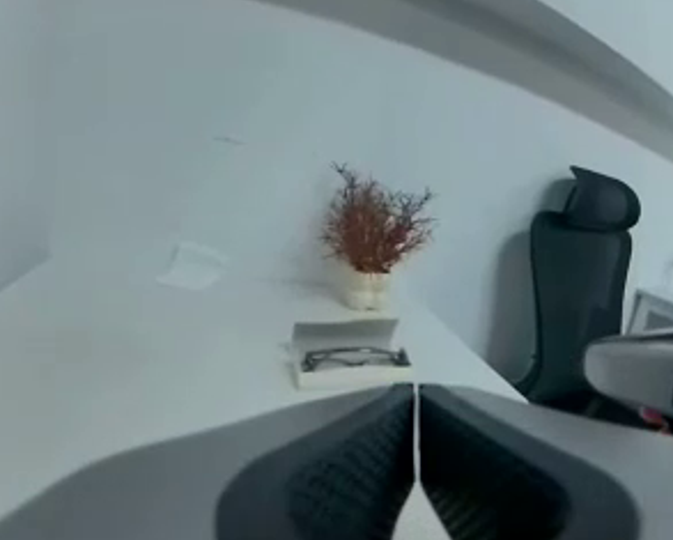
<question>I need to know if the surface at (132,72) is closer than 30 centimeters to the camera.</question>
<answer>no</answer>
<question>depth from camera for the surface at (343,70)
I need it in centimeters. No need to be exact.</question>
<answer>64</answer>
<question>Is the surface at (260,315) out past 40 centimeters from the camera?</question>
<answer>yes</answer>
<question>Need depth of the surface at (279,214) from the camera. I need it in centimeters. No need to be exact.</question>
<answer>72</answer>
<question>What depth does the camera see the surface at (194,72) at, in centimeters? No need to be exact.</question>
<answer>59</answer>
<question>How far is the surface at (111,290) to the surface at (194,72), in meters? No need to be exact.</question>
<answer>0.42</answer>
